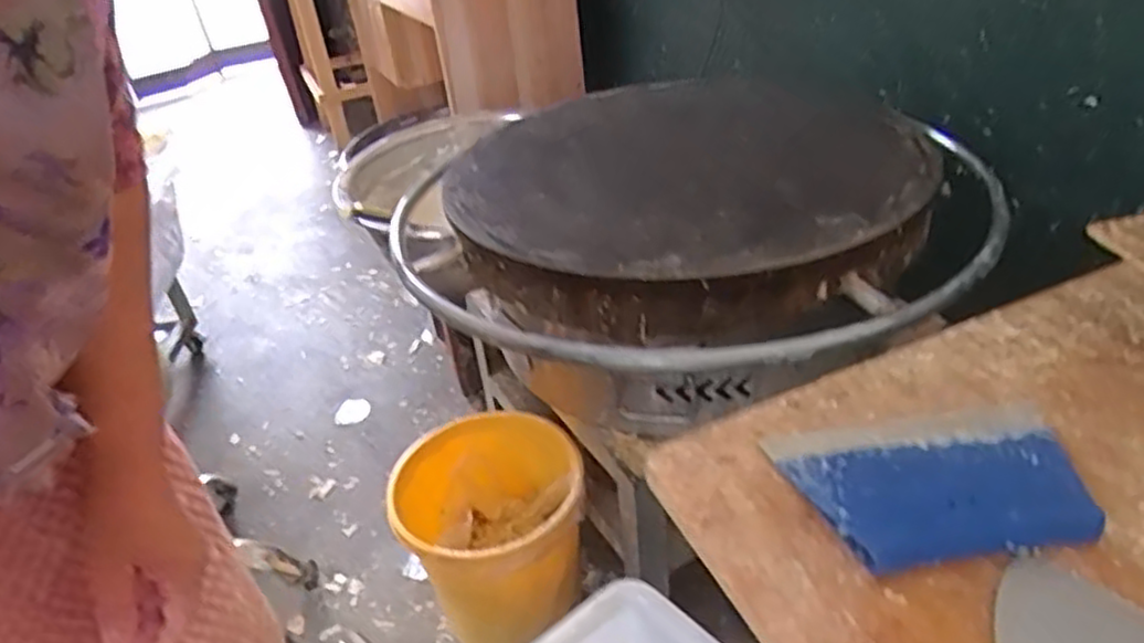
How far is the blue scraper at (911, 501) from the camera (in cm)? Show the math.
Endpoints: (760, 443), (1104, 523)
True size ≈ 22.8 cm
Apparent size = √((1104 − 760)² + (523 − 443)²) = 353 px
Focal length ≈ 770 px
Depth = focal length × true size / apparent size = 770 × 22.8 / 353 = 49.7 cm
